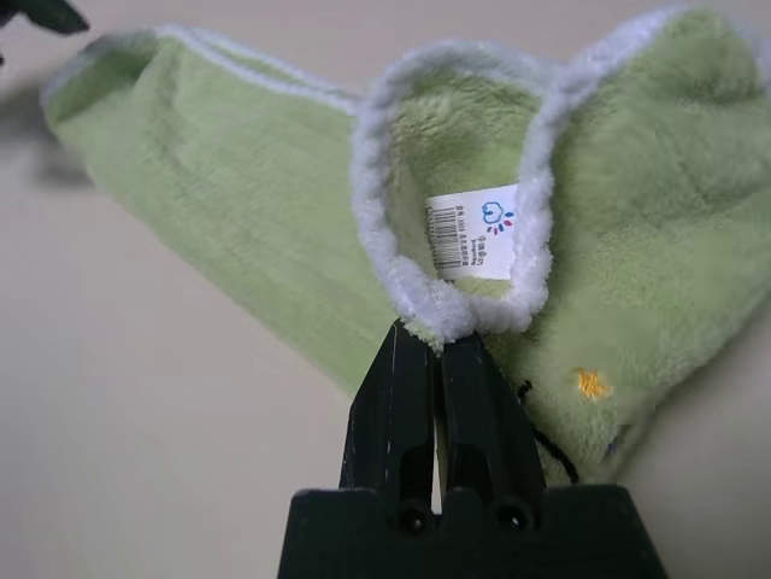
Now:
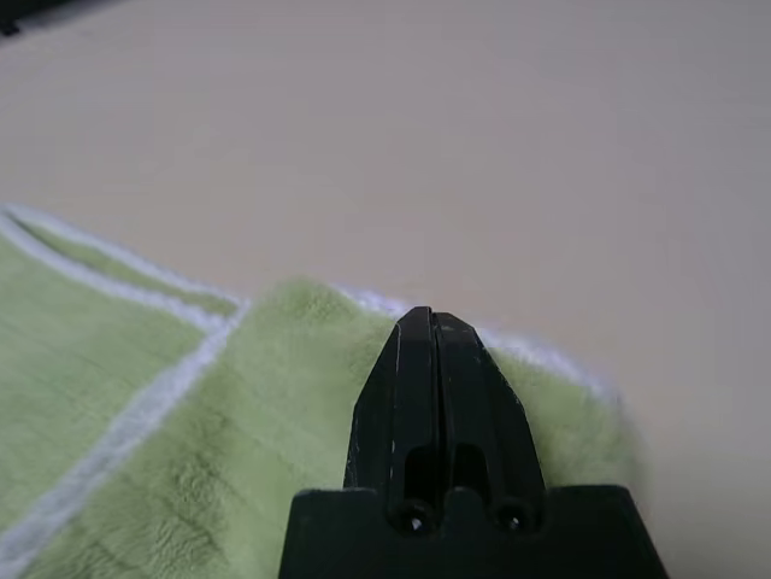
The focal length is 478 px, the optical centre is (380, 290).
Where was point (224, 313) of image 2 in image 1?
[353, 99]
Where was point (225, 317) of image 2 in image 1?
[355, 101]
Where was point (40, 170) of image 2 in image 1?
[214, 2]
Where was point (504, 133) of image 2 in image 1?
out of view
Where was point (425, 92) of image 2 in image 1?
out of view
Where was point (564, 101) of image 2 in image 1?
out of view
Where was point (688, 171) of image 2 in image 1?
out of view
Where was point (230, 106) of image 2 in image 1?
out of view
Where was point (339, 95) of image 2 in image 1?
out of view
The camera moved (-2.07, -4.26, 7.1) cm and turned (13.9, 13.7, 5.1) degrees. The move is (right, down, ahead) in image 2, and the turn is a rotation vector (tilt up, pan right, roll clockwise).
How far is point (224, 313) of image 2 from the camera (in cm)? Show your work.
In image 1: (353, 99)
Lens distortion: small
With the camera's turn undone = (353, 99) rotated by (-13.9, -13.7, -5.1) degrees = (228, 227)
Shift in y = 227 - 313 = -86 px
Pixels from centre = 227 - 290 = -63 px
Depth = (focal length · move down - pixels from centre · move ahead) / shift = (478 · (-4.26) - (-63) · 7.1) / (-86) = (-2036.28 - (-447.3)) / (-86) = -1588.98 / (-86) = 18.5 cm
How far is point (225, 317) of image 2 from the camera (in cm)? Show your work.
In image 1: (355, 101)
Lens distortion: small
With the camera's turn undone = (355, 101) rotated by (-13.9, -13.7, -5.1) degrees = (230, 229)
Shift in y = 229 - 317 = -88 px
Pixels from centre = 229 - 290 = -61 px
Depth = (focal length · move down - pixels from centre · move ahead) / shift = (478 · (-4.26) - (-61) · 7.1) / (-88) = (-2036.28 - (-433.1)) / (-88) = -1603.18 / (-88) = 18.2 cm
